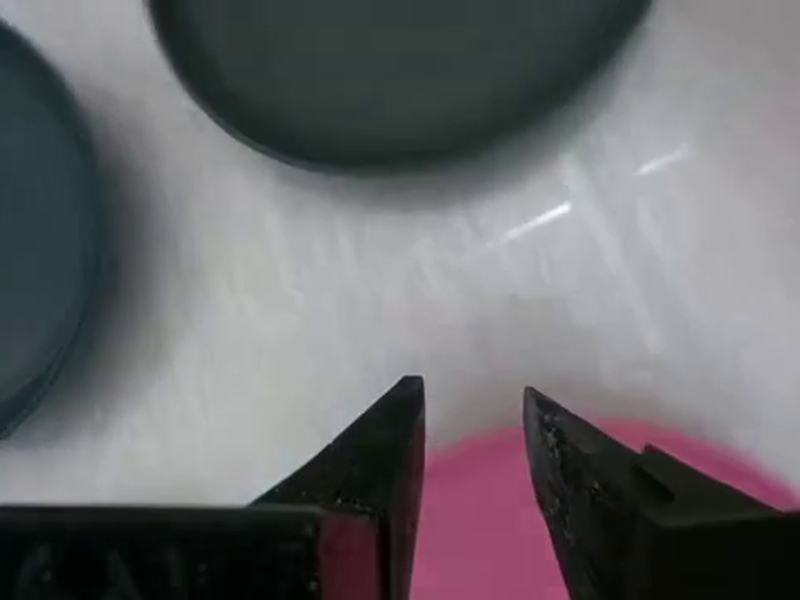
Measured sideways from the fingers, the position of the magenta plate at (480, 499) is 1.3 centimetres to the right.
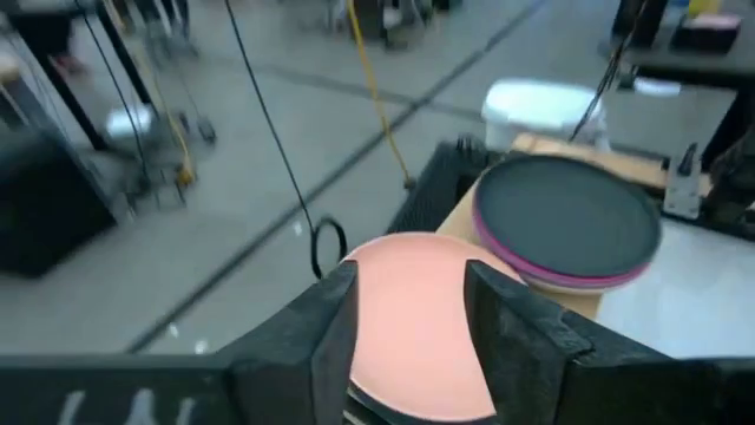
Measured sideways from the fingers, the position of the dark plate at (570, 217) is 19.9 centimetres to the right.
